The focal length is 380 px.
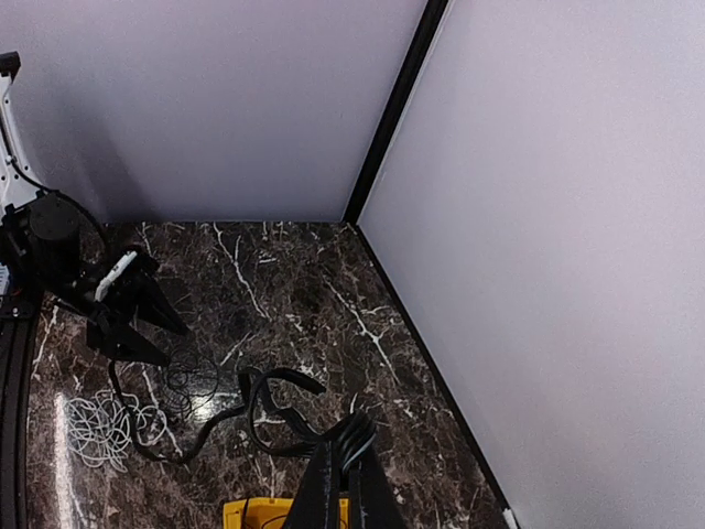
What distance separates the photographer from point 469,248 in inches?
25.85

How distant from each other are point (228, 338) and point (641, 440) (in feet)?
2.143

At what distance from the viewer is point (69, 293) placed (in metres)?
0.354

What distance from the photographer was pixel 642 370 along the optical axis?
0.365 metres

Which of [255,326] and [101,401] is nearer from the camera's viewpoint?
[101,401]

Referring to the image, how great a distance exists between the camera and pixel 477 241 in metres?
0.638

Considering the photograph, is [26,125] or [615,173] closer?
[615,173]

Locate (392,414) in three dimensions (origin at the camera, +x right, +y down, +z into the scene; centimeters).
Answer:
(8.6, 25.4, 60.3)

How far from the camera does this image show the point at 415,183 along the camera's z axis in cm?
78.9

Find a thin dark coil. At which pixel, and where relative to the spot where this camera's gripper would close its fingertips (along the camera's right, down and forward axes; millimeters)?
(192, 374), offset (-236, 119, 451)

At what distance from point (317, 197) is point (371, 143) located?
0.635 feet

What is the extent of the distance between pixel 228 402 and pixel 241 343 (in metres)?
0.115

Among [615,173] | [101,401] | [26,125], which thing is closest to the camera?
[615,173]

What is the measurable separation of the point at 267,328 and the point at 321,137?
44.8 centimetres

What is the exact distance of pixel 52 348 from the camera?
473 millimetres

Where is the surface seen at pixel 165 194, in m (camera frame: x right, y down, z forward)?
(-0.394, -0.158, 0.772)

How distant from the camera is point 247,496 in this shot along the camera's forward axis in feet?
1.430

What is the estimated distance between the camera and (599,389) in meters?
0.421
